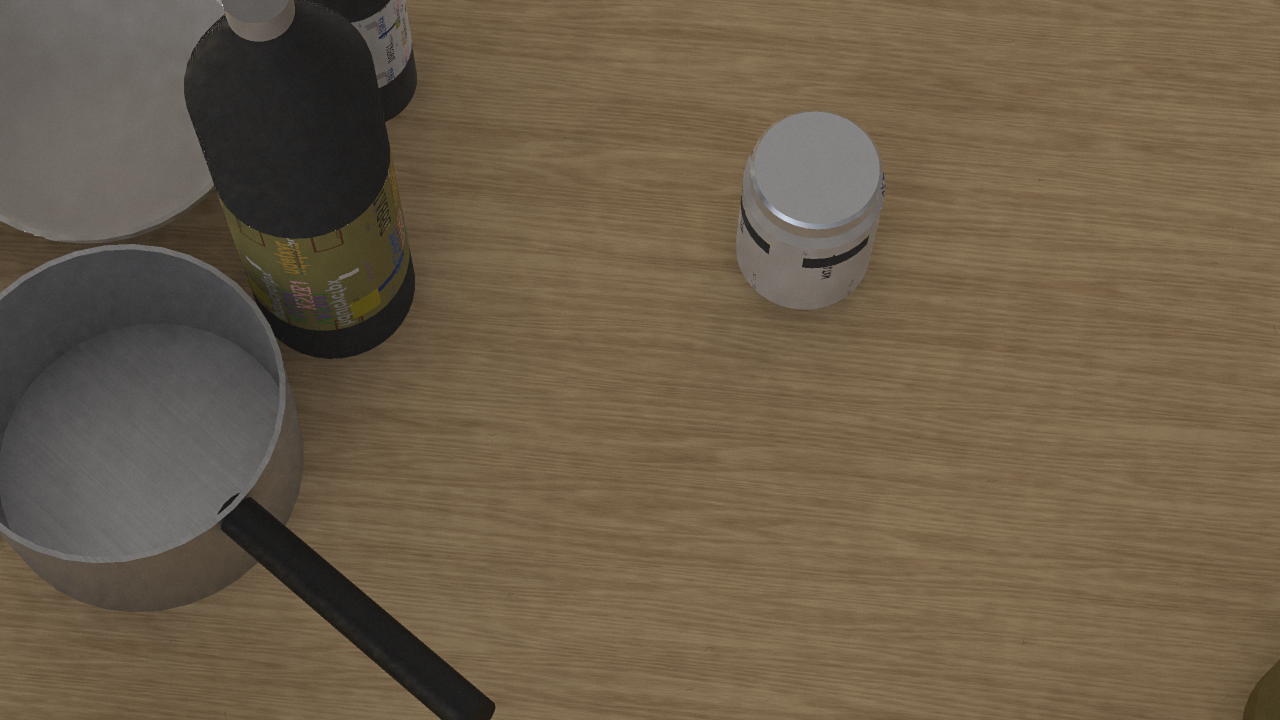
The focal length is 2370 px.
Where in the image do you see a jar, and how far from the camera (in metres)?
(809,209), 1.212 metres

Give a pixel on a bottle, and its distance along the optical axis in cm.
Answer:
(304, 172), 108.6 cm

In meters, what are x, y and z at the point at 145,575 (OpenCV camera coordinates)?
(-0.245, 0.107, 1.176)

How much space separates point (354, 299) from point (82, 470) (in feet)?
0.581

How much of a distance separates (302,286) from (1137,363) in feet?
1.488

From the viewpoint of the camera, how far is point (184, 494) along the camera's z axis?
125.8cm

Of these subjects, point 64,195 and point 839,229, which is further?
point 64,195

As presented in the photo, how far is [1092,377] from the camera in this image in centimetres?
129.2

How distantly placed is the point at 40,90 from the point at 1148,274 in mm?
630

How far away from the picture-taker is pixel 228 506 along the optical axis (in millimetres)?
1160

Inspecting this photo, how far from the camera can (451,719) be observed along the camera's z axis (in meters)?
1.096

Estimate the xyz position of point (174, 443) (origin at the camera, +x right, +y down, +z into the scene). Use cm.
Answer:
(-24.9, 4.5, 126.8)

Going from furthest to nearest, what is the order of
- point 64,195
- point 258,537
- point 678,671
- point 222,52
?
point 64,195
point 678,671
point 258,537
point 222,52

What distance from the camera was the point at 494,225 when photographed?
132.3cm

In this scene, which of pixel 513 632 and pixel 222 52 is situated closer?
pixel 222 52

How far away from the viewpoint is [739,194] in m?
1.331

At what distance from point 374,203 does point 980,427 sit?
35.4 centimetres

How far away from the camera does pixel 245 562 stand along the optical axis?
1.233 meters

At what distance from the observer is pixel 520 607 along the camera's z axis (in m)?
1.240
